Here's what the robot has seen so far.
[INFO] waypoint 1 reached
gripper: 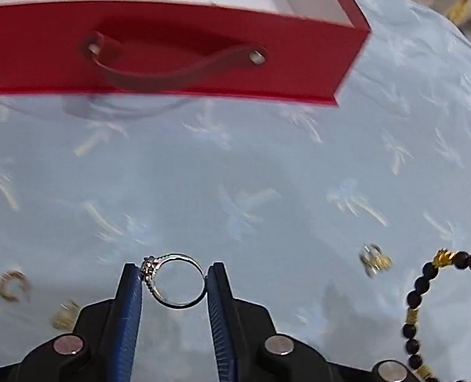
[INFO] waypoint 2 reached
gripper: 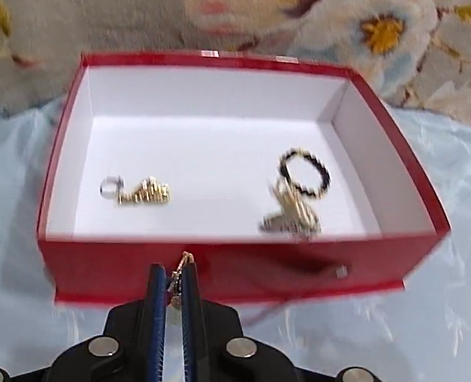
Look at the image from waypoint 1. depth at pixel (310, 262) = 9.5 inches
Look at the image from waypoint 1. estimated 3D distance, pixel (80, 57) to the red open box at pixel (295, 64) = 7.2 inches
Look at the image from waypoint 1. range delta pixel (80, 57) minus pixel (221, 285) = 6.2 inches
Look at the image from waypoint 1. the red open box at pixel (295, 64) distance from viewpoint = 12.3 inches
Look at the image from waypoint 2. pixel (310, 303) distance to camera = 12.7 inches
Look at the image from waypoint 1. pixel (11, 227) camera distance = 8.0 inches
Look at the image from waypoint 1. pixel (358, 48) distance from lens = 11.9 inches
